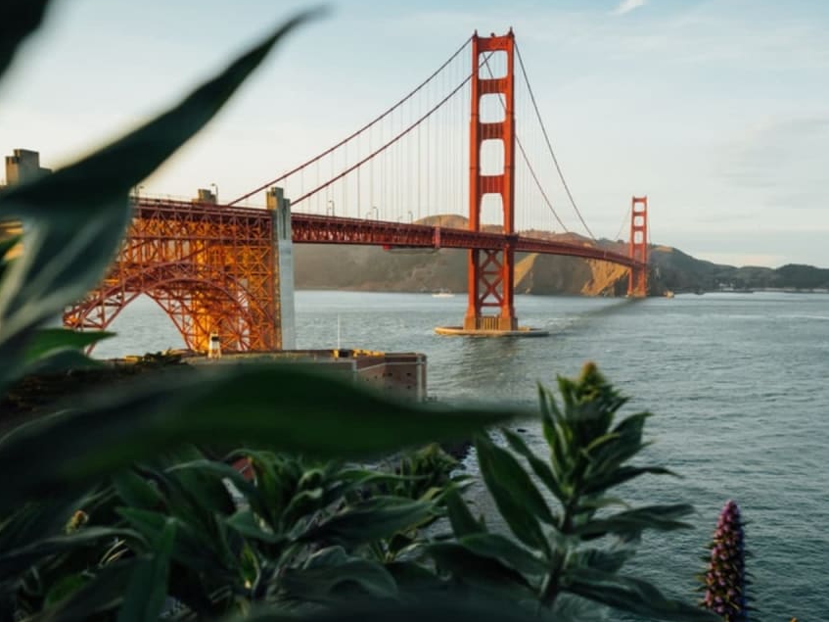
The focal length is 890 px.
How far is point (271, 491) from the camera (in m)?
1.367
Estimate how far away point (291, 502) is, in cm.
135.5
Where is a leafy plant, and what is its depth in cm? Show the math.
Pixel: (577, 514)
Edges: (537, 604), (605, 379)
Span in the image = √((605 − 537)² + (604 − 379)²) = 235 px
Real span ≈ 35.0 cm
Depth = focal length × real span / span in the image = 890 × 35.0 / 235 = 132.6 cm
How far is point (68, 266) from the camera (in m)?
1.110
